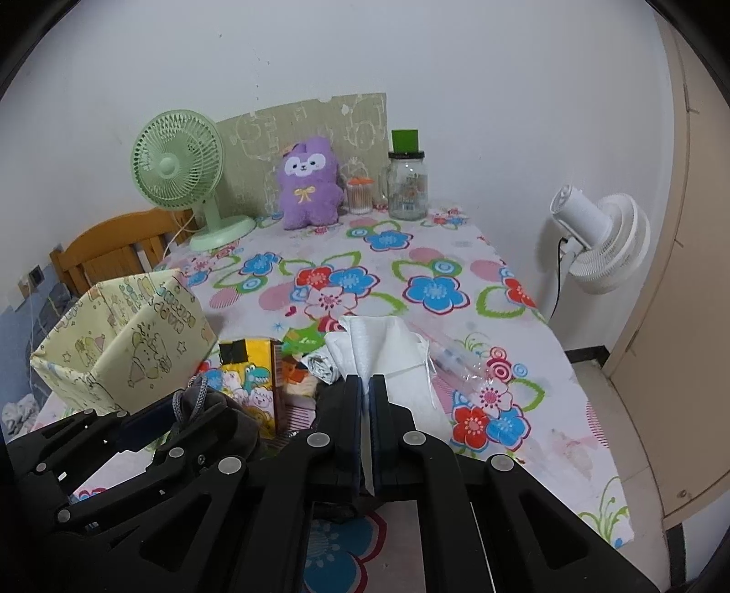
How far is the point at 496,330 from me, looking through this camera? I'd say 272 millimetres.
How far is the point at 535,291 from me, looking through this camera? I'd say 803 millimetres.
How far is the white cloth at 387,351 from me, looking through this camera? I'd say 141 millimetres.
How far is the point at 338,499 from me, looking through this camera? I'd say 67 millimetres.
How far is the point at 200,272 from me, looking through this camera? I'd say 454 millimetres.
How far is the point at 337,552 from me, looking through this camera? I'd say 126 millimetres.
